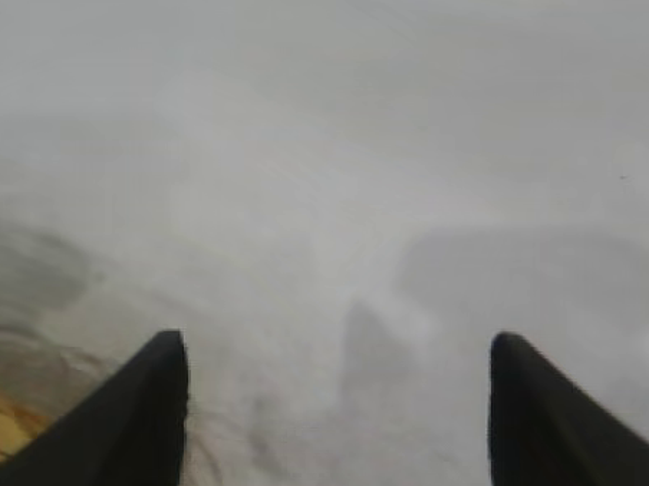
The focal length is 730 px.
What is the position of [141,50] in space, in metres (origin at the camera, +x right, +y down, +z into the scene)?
(-0.072, -0.076, 0.289)

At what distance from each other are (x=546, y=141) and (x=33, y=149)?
0.643 ft

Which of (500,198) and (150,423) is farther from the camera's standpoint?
(500,198)

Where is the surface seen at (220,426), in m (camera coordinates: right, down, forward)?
(-0.035, 0.061, 0.253)

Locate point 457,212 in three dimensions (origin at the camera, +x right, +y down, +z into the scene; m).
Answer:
(0.044, -0.010, 0.243)

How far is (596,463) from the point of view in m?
0.084

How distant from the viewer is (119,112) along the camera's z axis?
0.940 ft

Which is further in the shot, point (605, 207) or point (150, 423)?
point (605, 207)

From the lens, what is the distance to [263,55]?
27.4 centimetres

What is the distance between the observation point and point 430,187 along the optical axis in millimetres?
247

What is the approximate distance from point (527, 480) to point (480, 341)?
0.132 metres

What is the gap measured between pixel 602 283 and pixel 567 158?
4.1cm

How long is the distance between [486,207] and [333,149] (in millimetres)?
57

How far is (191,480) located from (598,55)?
0.195 metres

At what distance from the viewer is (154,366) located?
4.21 inches

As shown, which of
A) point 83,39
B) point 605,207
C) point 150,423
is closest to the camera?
point 150,423

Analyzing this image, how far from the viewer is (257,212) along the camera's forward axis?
262 mm

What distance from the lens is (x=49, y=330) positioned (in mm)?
277

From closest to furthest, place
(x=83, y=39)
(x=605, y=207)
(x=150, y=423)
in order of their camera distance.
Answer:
(x=150, y=423)
(x=605, y=207)
(x=83, y=39)

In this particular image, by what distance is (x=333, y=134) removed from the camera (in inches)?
10.25

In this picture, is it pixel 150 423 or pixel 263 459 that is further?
pixel 263 459

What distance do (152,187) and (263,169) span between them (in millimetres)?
44

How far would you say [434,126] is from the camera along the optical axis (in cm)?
25.0
